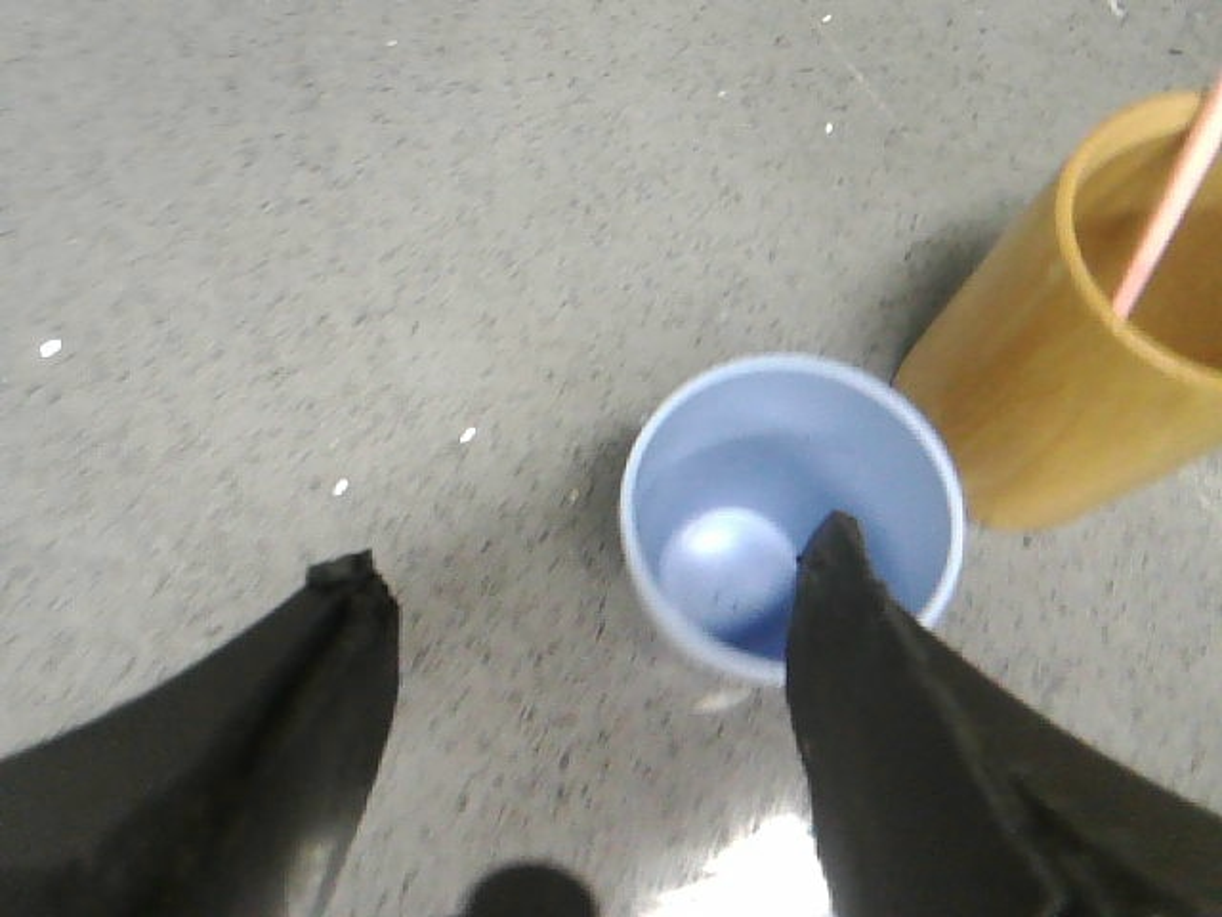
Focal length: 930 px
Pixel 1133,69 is 0 cm above the table.
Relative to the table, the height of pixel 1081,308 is 13 cm.
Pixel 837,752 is 21 cm above the table.
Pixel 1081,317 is 13 cm above the table.
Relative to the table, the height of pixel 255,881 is 23 cm.
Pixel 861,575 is 21 cm above the table.
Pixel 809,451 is 7 cm above the table.
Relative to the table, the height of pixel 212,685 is 23 cm.
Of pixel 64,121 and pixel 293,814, pixel 293,814 is higher.
